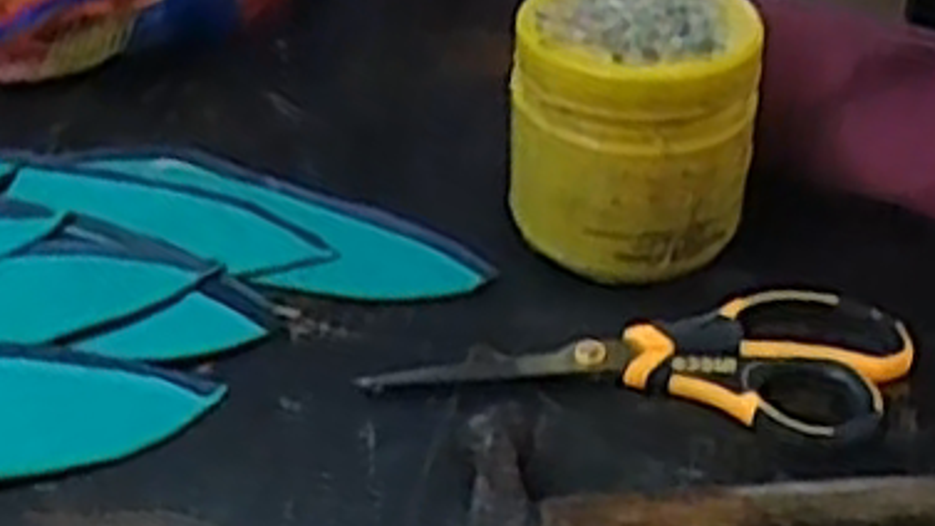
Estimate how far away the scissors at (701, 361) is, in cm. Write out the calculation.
Opposite edges: (358, 379), (871, 435)
Physical span parallel to the image plane ~ 19.7 cm
Span in pixels = sqrt((871 - 358)**2 + (435 - 379)**2) = 516 px
Focal length ~ 1470 px
Distance = focal length * physical span / span in pixels = 1470 * 19.7 / 516 = 56.1 cm
